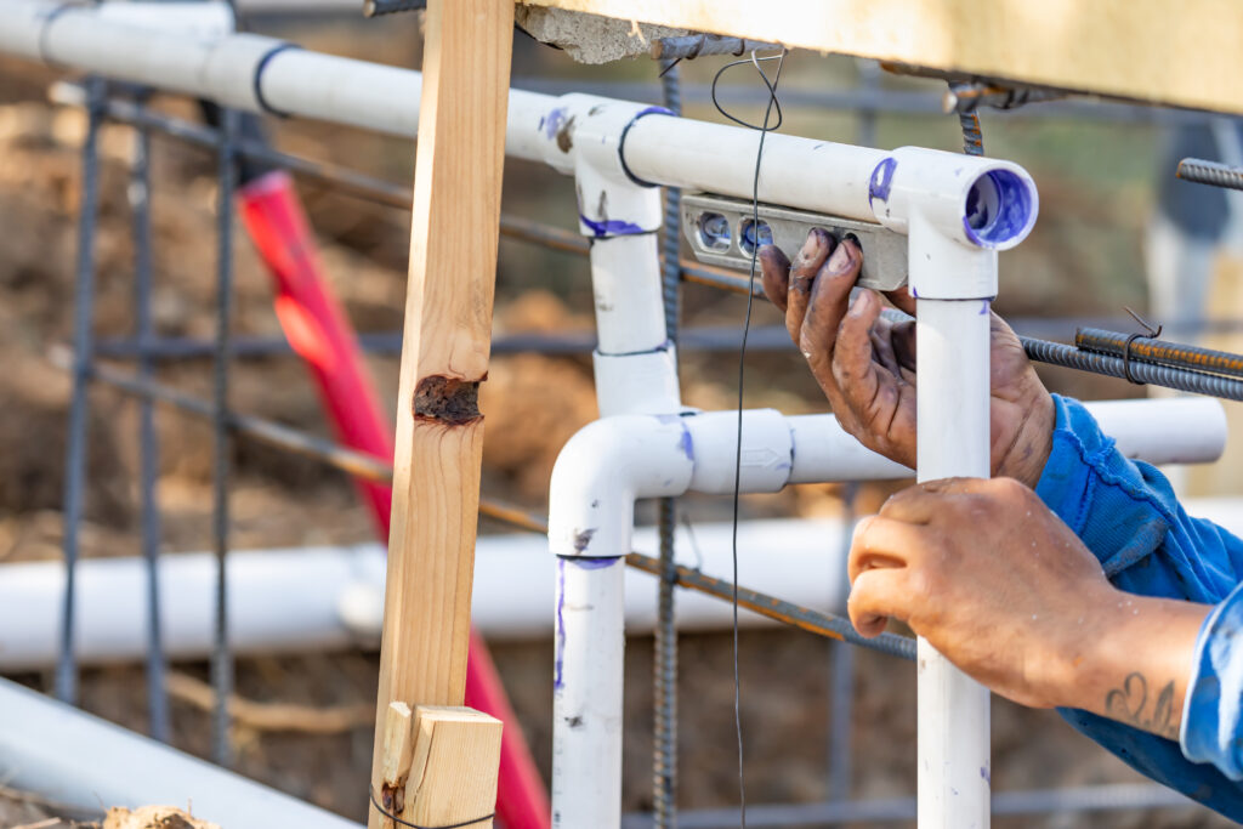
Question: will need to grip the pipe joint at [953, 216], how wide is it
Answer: ~0.06 meters

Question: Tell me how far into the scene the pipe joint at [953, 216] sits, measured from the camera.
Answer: ~0.85 meters

